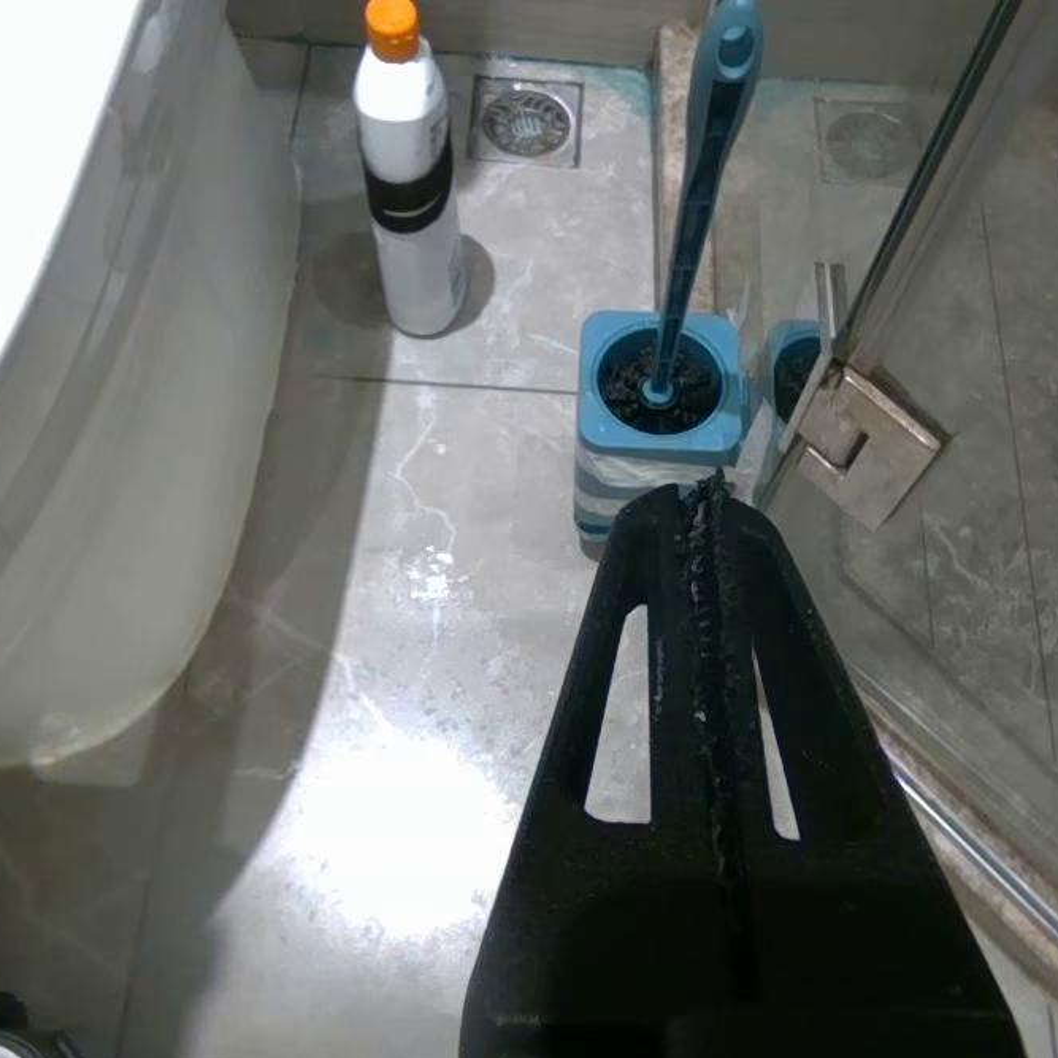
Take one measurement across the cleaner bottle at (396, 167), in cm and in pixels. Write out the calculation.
Physical span ~ 5.9 cm
Edge pixels: (364, 172), (450, 161)
Span in the image = sqrt((450 - 364)**2 + (172 - 161)**2) = 87 px
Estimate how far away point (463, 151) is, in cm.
91.0
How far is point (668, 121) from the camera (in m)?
0.892
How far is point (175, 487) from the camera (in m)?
0.635
